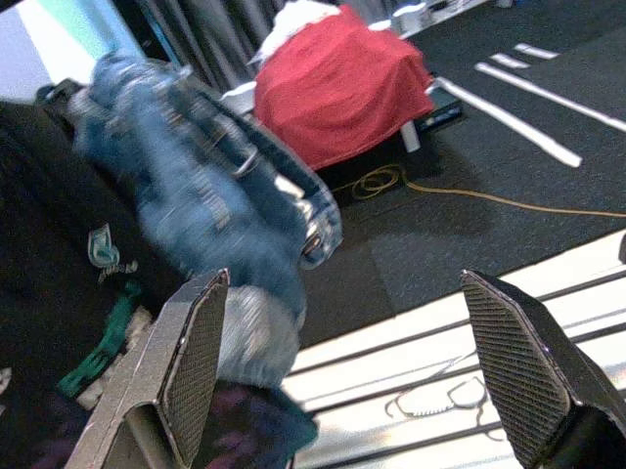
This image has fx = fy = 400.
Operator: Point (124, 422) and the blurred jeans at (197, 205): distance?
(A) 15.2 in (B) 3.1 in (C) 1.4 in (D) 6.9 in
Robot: D
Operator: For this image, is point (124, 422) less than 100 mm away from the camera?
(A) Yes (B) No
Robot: A
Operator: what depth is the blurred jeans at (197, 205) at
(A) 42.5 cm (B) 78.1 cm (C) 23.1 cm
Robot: C
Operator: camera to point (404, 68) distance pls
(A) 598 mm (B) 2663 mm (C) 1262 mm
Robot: C
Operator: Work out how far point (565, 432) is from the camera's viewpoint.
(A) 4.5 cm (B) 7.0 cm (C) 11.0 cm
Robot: B
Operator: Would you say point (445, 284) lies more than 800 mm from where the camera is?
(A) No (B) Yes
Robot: B
